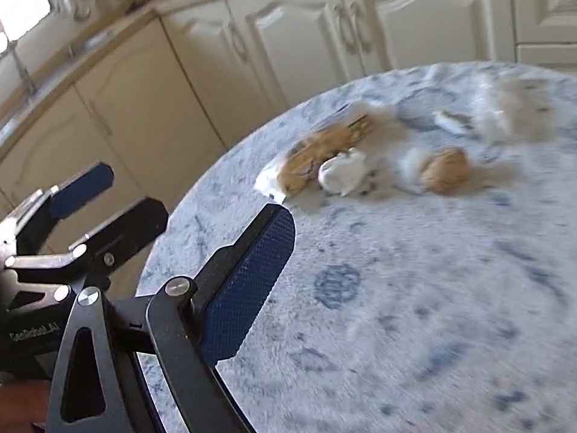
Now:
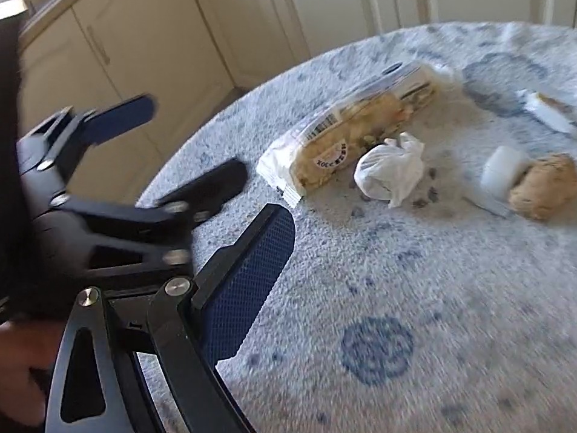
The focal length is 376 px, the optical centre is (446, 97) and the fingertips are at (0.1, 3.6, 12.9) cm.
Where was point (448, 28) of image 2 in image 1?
[387, 76]
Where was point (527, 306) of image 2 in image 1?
[435, 248]
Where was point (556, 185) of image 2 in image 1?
[448, 166]
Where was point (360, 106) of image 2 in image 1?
[321, 134]
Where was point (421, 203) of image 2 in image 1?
[365, 192]
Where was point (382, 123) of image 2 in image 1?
[338, 144]
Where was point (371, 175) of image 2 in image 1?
[327, 174]
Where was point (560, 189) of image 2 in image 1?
[453, 169]
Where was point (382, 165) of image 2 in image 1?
[333, 168]
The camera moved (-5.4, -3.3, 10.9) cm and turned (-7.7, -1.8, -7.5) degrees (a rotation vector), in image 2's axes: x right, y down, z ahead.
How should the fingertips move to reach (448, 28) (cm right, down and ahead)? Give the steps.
Same point in image 1: (387, 76)
Lens distortion: small
Without the rotation = (387, 76) rotated by (7.7, 1.8, 7.5) degrees = (405, 18)
Parallax in x = 405 - 448 = -43 px
Pixels from centre = 405 - 446 = -41 px
Depth = (focal length * move right - pixels from centre * move ahead) / parallax = (376 * (-5.4) - (-41) * 10.9) / (-43) = (-2030.4 - (-446.9)) / (-43) = -1583.5 / (-43) = 36.8 cm
Right of the camera = (x - centre x) * depth / focal length = (448 - 446) * 36.8 / 376 = 0.2 cm
Down from the camera = (y - centre y) * depth / focal length = (28 - 97) * 36.8 / 376 = -6.8 cm
From the fingertips = (right, down, depth) - fingertips = (0.2, -6.8, 36.8) - (0.1, 3.6, 12.9) = (0.1, -10.4, 23.9) cm
Would closing now pinch that exact spot? no
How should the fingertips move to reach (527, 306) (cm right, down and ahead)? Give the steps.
Same point in image 1: (435, 248)
Lens distortion: too large to triangulate
Depth ≈ 16.9 cm
Right of the camera ≈ 4.2 cm
Down from the camera ≈ 10.8 cm
From the fingertips = (right, down, depth) - fingertips = (4.2, 10.8, 16.9) - (0.1, 3.6, 12.9) = (4.1, 7.2, 4.0) cm
Would closing now pinch that exact spot? no
